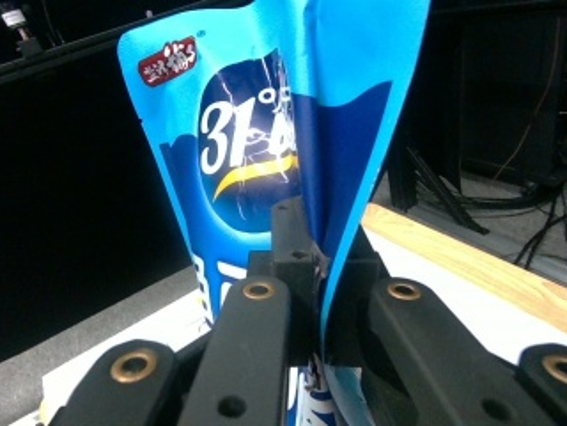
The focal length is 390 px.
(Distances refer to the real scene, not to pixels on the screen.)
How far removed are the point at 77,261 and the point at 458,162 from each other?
55.07 inches

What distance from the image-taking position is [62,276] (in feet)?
4.035

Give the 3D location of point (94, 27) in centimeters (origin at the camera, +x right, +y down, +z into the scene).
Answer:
(-48.2, -47.3, 95.9)

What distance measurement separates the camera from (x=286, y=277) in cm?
8.0

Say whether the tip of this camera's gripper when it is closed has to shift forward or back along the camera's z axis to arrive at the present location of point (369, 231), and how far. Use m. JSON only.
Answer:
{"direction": "forward", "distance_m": 0.503}

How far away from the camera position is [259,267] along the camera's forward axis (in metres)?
0.089

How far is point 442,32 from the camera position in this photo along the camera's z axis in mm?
1188

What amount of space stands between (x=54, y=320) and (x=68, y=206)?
1.460ft

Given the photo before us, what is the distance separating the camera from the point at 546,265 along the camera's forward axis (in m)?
1.273

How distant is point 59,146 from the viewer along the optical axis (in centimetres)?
103.6

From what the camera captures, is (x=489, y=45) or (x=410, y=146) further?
(x=410, y=146)

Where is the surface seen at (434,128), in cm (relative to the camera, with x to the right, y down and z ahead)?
(56.0, -31.3, 144.5)

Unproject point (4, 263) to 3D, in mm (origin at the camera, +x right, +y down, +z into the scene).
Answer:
(-837, 151, 1119)

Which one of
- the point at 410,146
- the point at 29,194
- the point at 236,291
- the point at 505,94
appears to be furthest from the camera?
the point at 410,146

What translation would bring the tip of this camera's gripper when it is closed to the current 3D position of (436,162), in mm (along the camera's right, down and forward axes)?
(597, -206, 1423)

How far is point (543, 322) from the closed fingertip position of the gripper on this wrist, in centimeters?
41.0

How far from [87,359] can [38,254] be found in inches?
31.79

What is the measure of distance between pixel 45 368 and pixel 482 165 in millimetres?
1878

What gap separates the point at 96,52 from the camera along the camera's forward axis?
96.0 cm

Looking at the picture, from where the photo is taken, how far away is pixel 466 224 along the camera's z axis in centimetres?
150.1

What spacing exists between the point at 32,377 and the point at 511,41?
1.982 metres

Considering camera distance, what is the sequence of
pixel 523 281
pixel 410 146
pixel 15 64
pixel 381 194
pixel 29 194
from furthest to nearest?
pixel 381 194 > pixel 410 146 > pixel 29 194 > pixel 15 64 > pixel 523 281

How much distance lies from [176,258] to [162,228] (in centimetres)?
15.1

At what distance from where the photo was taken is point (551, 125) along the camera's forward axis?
1.341 metres

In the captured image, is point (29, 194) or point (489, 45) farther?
point (489, 45)

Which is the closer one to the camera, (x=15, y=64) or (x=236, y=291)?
(x=236, y=291)

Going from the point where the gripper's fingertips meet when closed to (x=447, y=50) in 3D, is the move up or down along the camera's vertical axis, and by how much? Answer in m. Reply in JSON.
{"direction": "up", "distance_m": 0.515}
